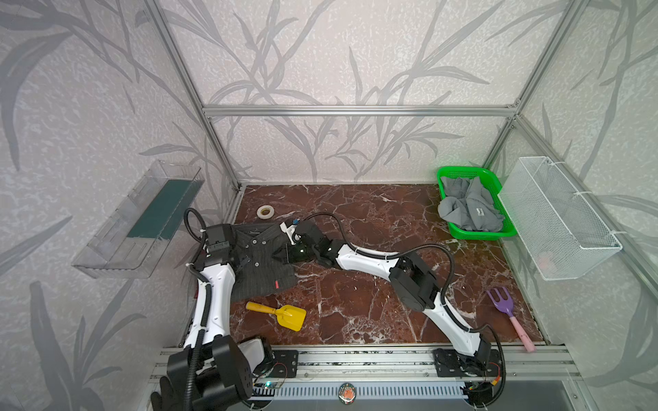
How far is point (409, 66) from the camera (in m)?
0.878
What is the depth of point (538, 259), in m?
0.758
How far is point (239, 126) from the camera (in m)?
1.047
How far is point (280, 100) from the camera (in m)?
0.962
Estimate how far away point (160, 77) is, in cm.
78.4
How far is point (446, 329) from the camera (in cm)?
62.9
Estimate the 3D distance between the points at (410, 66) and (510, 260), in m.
0.854
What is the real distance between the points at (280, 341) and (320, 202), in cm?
58.8
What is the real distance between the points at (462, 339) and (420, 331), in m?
0.212
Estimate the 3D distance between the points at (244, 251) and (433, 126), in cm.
88.4
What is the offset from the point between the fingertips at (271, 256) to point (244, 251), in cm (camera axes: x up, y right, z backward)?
2.0, -8.8, 1.2
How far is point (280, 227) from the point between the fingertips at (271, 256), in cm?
10.5
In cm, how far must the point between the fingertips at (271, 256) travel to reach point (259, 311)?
18.5
